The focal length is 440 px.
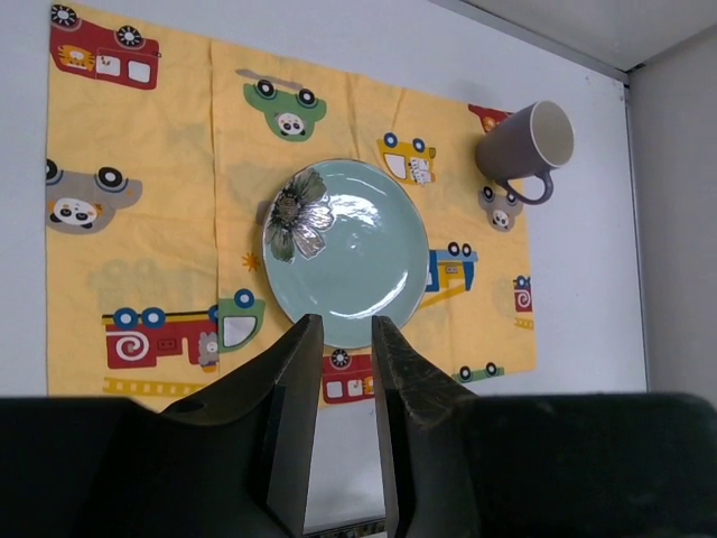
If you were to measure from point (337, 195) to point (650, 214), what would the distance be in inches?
25.66

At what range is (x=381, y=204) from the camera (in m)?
0.49

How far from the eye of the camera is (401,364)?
0.10 m

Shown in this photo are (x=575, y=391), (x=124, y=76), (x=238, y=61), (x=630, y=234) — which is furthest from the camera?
(x=630, y=234)

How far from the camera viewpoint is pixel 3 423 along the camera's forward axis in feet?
0.11

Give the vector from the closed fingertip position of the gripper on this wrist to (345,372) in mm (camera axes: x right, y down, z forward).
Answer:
(-11, 87, 316)

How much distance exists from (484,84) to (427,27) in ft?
0.37

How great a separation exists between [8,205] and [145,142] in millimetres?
114

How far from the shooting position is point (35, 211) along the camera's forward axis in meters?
0.34

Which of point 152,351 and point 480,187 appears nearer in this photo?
point 152,351

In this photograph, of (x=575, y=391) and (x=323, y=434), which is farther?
(x=575, y=391)

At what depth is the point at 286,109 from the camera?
1.489ft

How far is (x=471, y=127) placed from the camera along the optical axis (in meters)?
0.59

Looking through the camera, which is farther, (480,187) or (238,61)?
(480,187)

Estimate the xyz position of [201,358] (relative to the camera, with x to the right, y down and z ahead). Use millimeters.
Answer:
(-145, 75, 394)

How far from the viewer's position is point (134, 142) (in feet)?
1.25

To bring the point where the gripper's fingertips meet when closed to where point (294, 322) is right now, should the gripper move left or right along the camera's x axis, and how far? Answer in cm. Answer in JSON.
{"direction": "left", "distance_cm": 5.9}

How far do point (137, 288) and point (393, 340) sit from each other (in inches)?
12.82

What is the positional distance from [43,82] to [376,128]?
31.8 centimetres

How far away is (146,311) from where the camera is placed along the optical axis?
0.38 metres

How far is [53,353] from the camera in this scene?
340 millimetres

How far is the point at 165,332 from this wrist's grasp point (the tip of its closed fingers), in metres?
0.29

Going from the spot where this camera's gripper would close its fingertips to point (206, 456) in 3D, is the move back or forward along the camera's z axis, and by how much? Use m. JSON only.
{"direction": "back", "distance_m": 0.100}

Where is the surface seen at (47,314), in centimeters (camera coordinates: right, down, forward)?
(-24.6, 3.1, 34.0)

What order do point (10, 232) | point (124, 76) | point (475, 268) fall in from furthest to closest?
point (475, 268) → point (124, 76) → point (10, 232)

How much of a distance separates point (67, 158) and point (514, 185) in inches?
20.89

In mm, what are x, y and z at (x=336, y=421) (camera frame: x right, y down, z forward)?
(-26, 153, 456)
